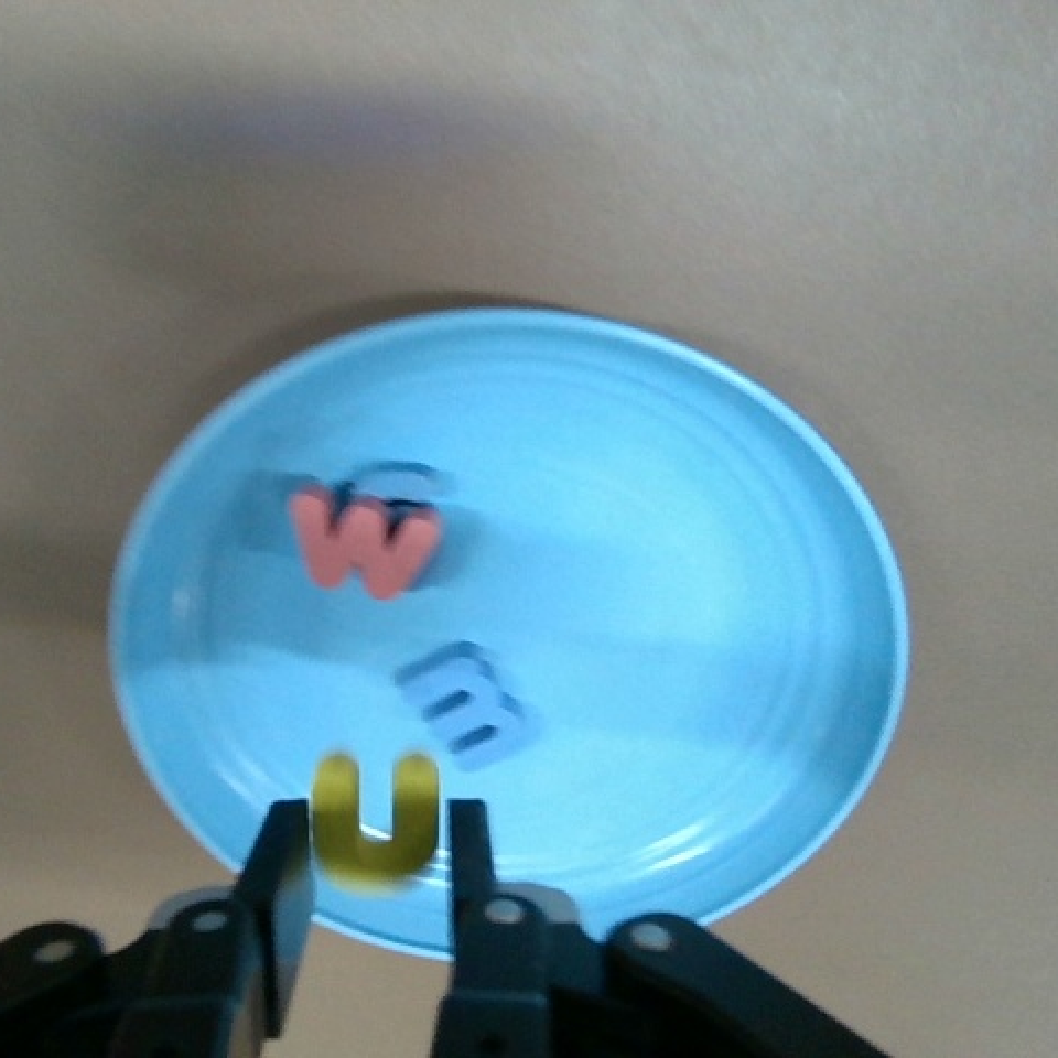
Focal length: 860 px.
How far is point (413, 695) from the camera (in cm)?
23.5
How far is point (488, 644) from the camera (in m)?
0.230
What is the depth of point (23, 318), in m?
0.204
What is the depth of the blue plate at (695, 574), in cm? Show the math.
Physical size ≈ 18.8 cm
Opposite edges: (125, 540), (904, 682)
Size in pixels = √((904 - 125)² + (682 - 540)²) = 792 px
Depth = focal length × physical size / size in pixels = 860 × 18.8 / 792 = 20.4 cm
